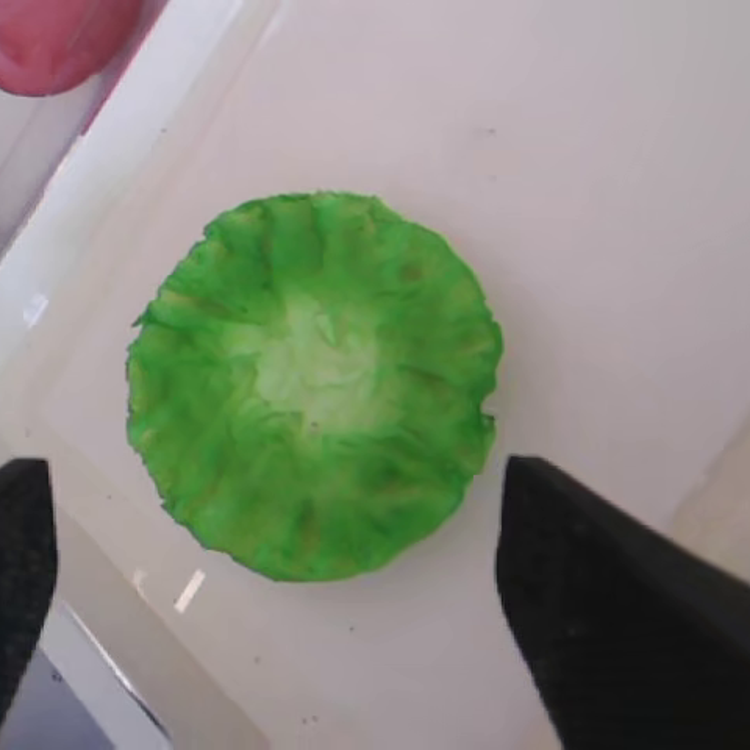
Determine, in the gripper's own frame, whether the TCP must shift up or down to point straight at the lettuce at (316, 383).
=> Move the gripper down.
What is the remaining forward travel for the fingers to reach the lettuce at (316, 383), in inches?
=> 4.3 in in the pointing direction.
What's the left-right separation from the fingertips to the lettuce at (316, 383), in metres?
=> Should be 0.013 m right.
